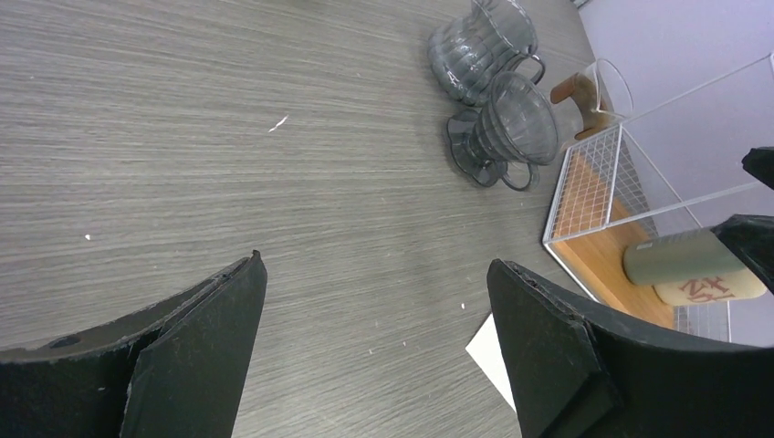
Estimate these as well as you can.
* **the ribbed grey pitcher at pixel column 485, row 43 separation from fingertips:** 13.7 inches.
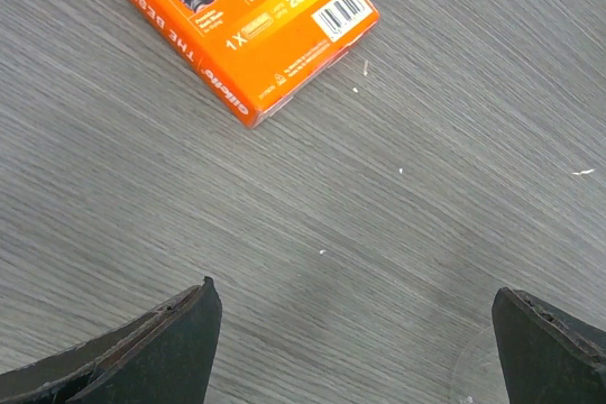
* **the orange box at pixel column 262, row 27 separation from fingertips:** 6.7 inches.
